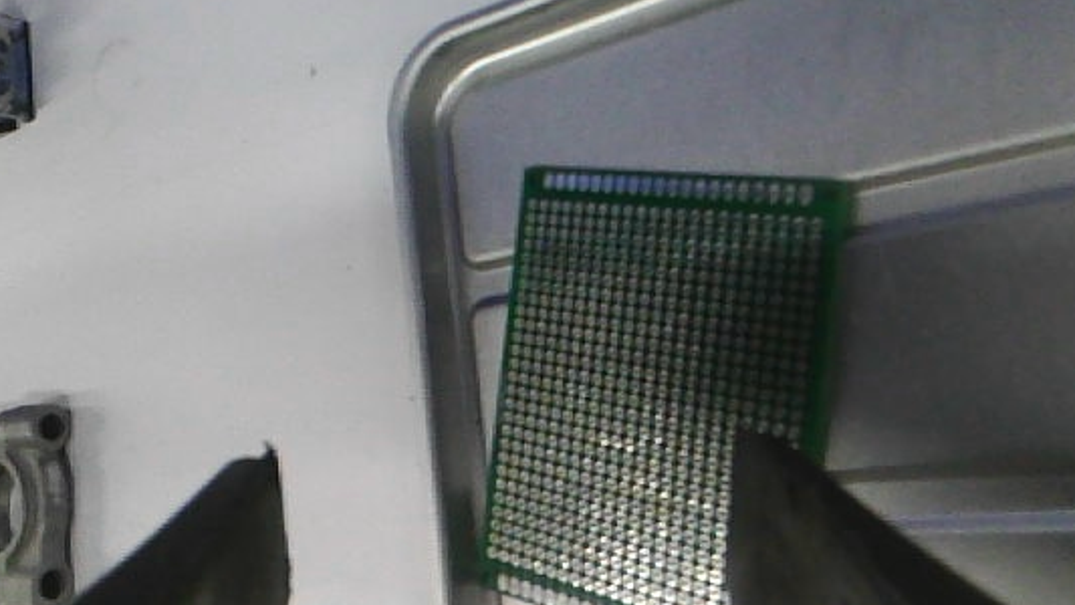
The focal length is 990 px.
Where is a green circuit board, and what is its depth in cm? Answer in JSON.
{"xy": [668, 327], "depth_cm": 16.8}
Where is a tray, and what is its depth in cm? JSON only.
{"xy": [906, 25], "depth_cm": 15.2}
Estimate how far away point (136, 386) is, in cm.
25.7
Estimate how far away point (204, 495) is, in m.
0.102
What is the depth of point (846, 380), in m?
0.153
